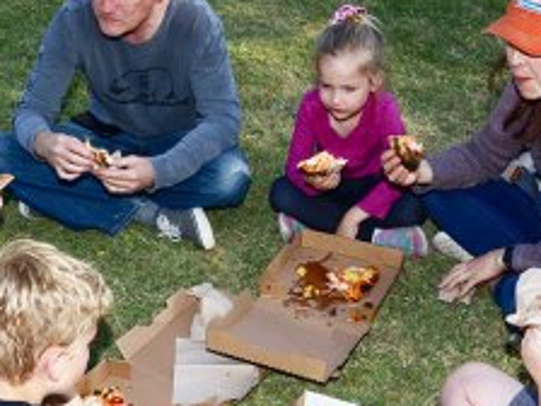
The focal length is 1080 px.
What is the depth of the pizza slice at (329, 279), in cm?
481.2
